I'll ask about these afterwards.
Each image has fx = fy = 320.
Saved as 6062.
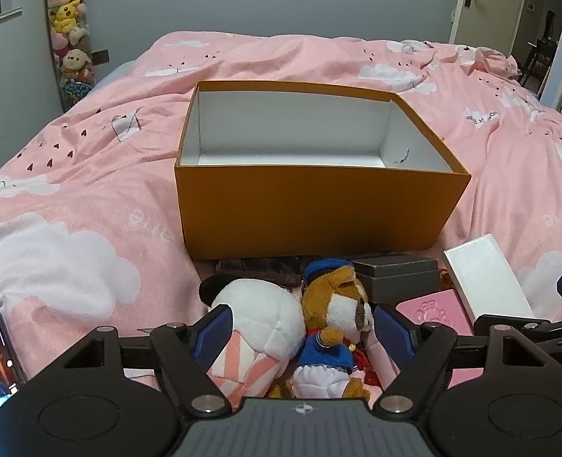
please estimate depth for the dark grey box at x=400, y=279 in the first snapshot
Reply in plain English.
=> About 267 mm.
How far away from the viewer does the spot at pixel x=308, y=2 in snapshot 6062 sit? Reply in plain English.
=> The depth is 1623 mm.
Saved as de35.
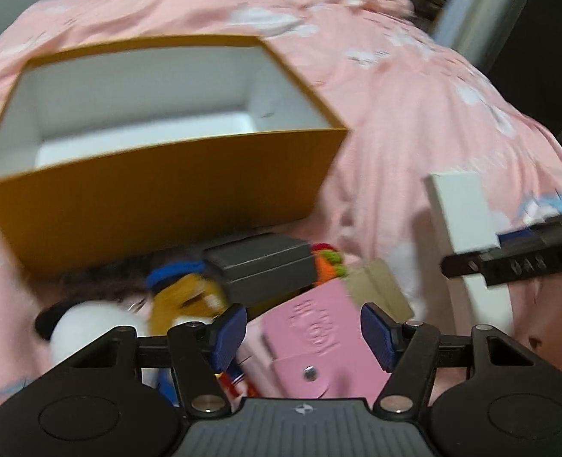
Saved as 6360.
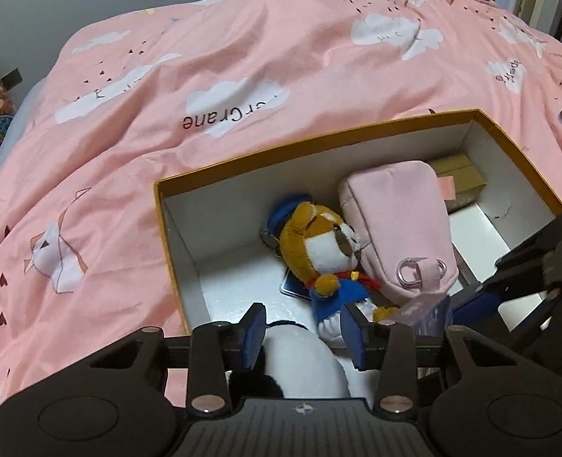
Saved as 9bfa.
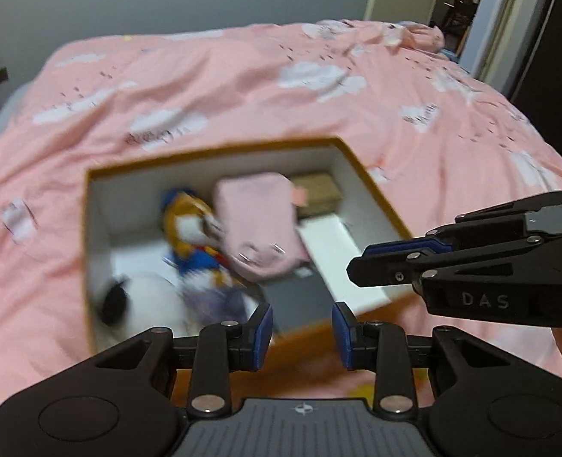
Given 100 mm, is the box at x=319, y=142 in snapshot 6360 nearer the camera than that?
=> No
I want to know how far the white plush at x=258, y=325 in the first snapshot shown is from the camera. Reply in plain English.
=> Looks like 226 mm.
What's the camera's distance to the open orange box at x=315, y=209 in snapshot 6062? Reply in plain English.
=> About 294 mm from the camera.
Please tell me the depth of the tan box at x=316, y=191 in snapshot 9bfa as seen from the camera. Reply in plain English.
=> 389 mm.
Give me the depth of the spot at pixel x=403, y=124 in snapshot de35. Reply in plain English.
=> The camera is 357 mm from the spot at pixel x=403, y=124 in snapshot de35.
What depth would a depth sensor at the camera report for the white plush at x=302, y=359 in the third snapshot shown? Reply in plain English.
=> Roughly 176 mm.
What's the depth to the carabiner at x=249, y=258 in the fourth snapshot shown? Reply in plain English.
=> Looks like 322 mm.
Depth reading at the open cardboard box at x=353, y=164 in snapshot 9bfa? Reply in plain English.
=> Depth: 364 mm.
